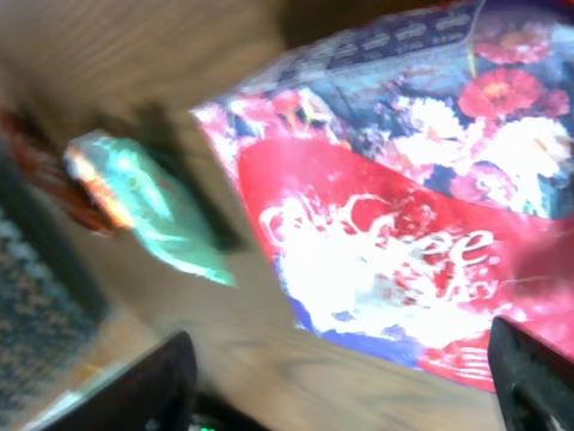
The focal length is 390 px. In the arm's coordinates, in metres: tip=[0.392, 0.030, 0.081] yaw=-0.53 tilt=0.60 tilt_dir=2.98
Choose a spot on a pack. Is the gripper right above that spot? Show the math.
Pack: pixel (455, 228)
Spot straight below the gripper: (390, 274)
Offset right in the image ≈ 0.015 m
Offset up in the image ≈ 0.024 m
Image right, in the arm's axes = (cos(yaw), sin(yaw)) = (cos(-0.53), sin(-0.53)) = (0.863, -0.506)
Image up, in the arm's axes = (-sin(yaw), cos(yaw)) = (0.506, 0.863)
Move = offset right · image right + offset up · image up = 0.015 · (0.863, -0.506) + 0.024 · (0.506, 0.863) = (0.025, 0.013) m
Goal = tip + move = (0.392, 0.030) + (0.025, 0.013) = (0.417, 0.043) m
Distance to move = √(0.025² + 0.013²) = 0.028 m
Lined up (within 0.02 m)? 0.028 ≥ 0.02, so no
